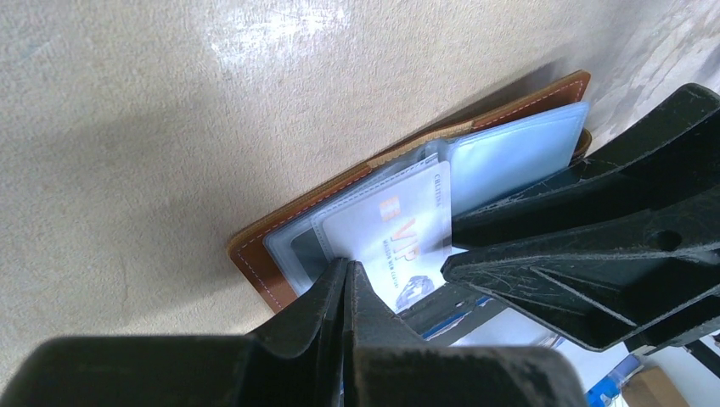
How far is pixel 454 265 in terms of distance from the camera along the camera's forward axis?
0.155 metres

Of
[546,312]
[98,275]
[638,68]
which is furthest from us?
[638,68]

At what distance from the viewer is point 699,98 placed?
142 mm

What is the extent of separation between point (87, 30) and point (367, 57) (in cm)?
6.6

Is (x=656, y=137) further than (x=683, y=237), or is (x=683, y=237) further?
(x=656, y=137)

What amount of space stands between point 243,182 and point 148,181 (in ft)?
0.083

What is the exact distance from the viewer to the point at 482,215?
0.168 m

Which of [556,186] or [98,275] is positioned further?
[556,186]

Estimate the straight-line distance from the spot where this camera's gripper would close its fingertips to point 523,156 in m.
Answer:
0.092

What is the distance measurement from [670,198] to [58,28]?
19.0 centimetres

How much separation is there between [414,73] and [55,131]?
9.6 centimetres

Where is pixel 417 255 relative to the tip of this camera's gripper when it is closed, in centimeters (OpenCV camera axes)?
(3.2, -0.2, 2.0)

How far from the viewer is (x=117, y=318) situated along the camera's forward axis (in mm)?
116

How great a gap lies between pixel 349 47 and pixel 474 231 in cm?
10.6

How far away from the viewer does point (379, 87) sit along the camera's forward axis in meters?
0.115

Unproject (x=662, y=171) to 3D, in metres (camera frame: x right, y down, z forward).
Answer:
(0.118, -0.014, 0.144)

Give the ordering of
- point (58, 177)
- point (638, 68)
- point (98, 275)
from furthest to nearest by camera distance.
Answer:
point (638, 68)
point (98, 275)
point (58, 177)

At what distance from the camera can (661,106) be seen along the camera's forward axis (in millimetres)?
153

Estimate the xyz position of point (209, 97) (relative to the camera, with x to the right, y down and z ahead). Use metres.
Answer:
(-0.038, -0.027, 0.089)

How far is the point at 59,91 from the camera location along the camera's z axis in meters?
0.072

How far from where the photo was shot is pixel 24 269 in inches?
3.55

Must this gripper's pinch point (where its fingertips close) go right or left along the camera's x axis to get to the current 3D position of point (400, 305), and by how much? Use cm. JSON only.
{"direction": "right", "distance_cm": 2.6}

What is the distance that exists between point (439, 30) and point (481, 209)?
0.085 meters

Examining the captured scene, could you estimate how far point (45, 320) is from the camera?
0.335 feet

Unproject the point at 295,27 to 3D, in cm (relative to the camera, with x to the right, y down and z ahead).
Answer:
(-1.7, -4.4, 9.0)

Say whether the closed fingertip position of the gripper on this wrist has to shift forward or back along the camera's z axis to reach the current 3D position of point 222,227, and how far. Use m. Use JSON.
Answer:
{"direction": "back", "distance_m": 0.033}

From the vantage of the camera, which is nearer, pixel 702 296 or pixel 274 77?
pixel 274 77
